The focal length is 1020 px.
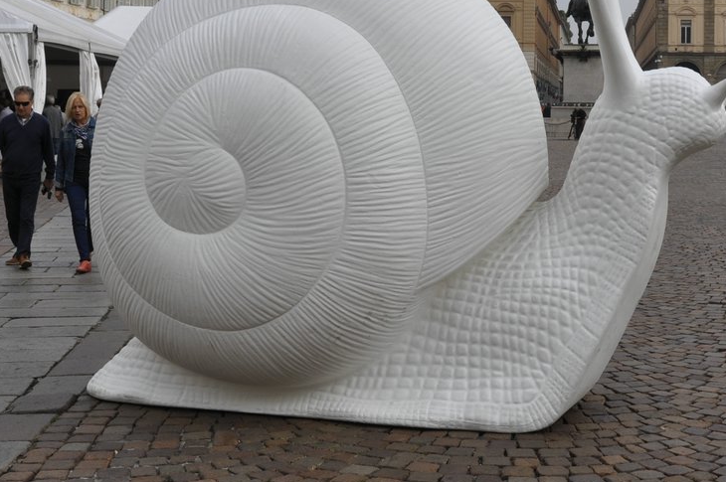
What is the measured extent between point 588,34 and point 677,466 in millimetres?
31903

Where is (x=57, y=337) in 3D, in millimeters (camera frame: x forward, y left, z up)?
(6697, 1834, -568)

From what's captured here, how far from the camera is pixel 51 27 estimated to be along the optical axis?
19209mm

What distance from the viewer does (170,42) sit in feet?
14.7

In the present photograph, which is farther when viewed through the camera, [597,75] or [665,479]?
[597,75]

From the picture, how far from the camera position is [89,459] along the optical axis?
4.39m

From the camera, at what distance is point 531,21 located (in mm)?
74220

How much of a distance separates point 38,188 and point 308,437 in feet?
18.7

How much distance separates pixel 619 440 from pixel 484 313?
78cm

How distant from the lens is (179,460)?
14.1 ft

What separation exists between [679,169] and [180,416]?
1756 centimetres

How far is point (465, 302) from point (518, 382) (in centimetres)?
41

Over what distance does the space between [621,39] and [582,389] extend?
4.90 ft

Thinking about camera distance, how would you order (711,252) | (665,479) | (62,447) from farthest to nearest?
(711,252) → (62,447) → (665,479)

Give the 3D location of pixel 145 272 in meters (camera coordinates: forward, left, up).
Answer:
(4.51, 0.89, -0.12)

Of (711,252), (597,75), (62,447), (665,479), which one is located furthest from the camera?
(597,75)

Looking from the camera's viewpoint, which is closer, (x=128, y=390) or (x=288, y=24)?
(x=288, y=24)

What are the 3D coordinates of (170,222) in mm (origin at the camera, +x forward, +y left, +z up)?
(4352, 769, 87)

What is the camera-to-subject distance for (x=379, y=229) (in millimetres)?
4111

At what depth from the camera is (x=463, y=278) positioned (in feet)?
14.7

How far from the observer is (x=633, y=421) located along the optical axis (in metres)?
4.56

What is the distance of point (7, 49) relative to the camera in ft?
59.0
